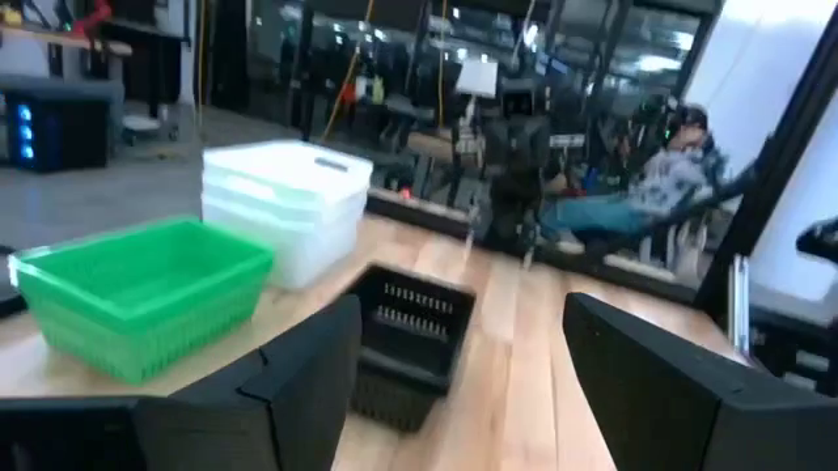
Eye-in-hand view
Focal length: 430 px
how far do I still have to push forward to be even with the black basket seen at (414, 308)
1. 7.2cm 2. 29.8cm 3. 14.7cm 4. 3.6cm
2
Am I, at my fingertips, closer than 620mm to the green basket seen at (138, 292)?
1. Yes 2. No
1
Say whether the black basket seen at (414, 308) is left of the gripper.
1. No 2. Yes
2
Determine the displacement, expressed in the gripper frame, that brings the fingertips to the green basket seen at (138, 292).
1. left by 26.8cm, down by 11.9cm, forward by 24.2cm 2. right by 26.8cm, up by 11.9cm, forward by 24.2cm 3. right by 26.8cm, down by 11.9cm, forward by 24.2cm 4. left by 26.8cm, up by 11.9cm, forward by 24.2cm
1
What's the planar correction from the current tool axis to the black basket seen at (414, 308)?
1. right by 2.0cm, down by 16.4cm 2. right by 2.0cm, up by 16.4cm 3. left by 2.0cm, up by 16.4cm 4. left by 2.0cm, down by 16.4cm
4
